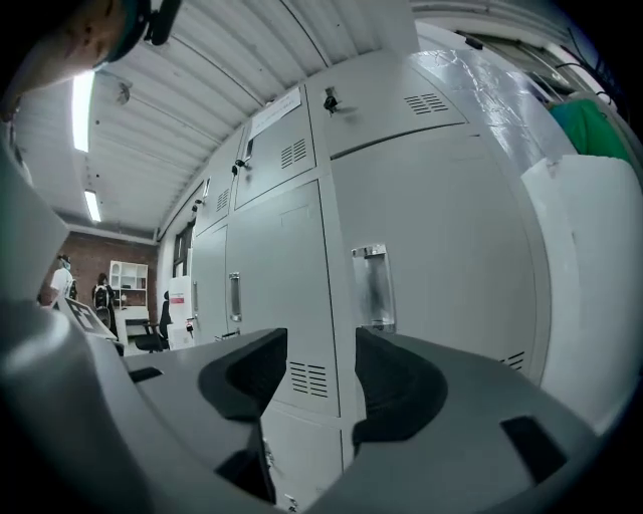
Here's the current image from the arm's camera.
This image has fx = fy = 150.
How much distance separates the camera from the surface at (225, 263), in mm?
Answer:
Close to 361 mm.
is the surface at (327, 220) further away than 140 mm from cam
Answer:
yes
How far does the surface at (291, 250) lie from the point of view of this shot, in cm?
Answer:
Somewhere near 26 cm.
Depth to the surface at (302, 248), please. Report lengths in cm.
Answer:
25 cm from the camera.
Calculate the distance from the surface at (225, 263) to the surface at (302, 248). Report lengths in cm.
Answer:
Best guess: 25 cm.
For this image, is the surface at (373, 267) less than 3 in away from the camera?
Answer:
no
